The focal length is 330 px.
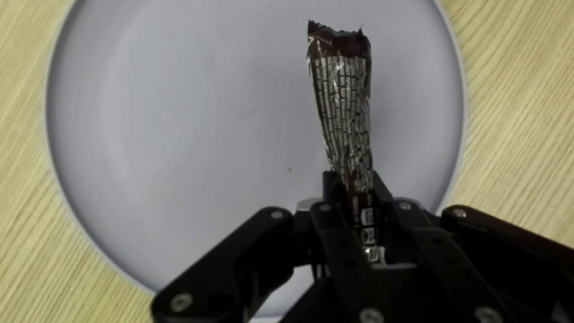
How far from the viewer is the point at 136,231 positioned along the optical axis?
22.0 cm

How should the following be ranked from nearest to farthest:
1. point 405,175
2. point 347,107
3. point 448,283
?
point 448,283 → point 347,107 → point 405,175

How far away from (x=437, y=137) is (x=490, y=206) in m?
0.061

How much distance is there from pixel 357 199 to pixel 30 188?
21.7 centimetres

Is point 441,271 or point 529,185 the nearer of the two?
point 441,271

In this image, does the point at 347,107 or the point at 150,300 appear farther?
the point at 150,300

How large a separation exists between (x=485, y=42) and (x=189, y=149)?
20.9cm

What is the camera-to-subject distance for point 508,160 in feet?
0.719

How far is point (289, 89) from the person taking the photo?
0.722 feet

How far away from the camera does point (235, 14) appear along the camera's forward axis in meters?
0.220

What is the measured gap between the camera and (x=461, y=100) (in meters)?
0.210

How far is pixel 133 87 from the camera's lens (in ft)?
0.728

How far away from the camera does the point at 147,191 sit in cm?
22.2

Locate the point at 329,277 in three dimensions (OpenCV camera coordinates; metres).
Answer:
(0.011, 0.031, 0.087)

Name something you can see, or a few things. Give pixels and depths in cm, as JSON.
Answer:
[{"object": "snack bar", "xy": [343, 98], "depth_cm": 15.3}, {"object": "round plate", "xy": [179, 111], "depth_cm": 22.2}]

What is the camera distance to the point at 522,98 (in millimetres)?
217

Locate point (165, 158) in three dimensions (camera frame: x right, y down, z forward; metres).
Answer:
(-0.083, -0.002, 0.222)
